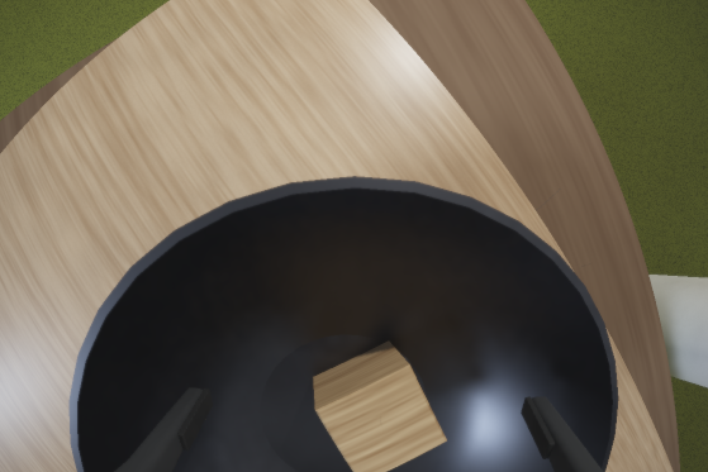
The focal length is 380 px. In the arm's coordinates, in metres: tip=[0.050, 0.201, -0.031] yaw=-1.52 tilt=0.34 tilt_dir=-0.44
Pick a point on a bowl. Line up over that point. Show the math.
Bowl: pixel (321, 309)
Going straight down, the gripper lands at: (364, 405)
Gap right in the image ≈ -0.014 m
Gap up in the image ≈ 0.029 m
Image right, in the arm's axes = (cos(yaw), sin(yaw)) = (cos(-1.52), sin(-1.52)) = (0.051, -0.999)
Image up, in the arm's axes = (-sin(yaw), cos(yaw)) = (0.999, 0.051)
Move = gap right × image right + gap up × image up = -0.014 × (0.051, -0.999) + 0.029 × (0.999, 0.051) = (0.028, 0.015) m
Target = tip + move = (0.050, 0.201) + (0.028, 0.015) = (0.078, 0.216) m
Length of the move = √(0.028² + 0.015²) = 0.032 m
Already lined up (within 0.02 m)? 0.032 ≥ 0.02, so no
